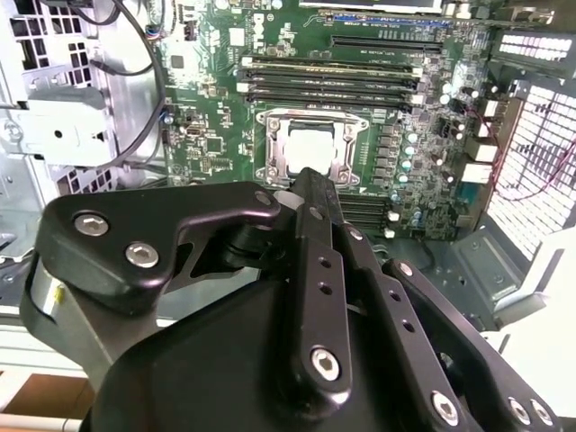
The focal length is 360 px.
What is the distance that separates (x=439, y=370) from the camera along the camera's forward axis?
0.246 ft

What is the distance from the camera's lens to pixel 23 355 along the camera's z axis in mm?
555

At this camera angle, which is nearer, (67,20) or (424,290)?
(424,290)

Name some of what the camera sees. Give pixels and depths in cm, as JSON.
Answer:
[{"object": "motherboard", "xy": [226, 90], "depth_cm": 32.2}]

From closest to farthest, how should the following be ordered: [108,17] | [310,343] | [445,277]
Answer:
[310,343] < [108,17] < [445,277]

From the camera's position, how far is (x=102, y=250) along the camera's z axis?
70mm

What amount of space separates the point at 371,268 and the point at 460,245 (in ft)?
0.85

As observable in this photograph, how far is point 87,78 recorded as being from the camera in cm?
32.3

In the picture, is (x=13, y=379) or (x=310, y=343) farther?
(x=13, y=379)

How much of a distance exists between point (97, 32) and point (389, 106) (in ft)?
0.88

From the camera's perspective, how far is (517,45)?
25.8cm

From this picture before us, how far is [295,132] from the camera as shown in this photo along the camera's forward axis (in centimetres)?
32.9

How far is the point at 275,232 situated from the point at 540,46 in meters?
0.24

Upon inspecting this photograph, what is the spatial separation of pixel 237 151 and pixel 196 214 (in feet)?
0.87

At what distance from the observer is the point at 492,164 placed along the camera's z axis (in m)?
0.31

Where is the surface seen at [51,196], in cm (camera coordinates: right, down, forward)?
(-19.5, -1.4, 29.3)

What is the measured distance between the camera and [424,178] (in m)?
0.35

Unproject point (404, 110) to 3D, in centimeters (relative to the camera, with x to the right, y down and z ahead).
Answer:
(10.5, -9.2, 31.6)
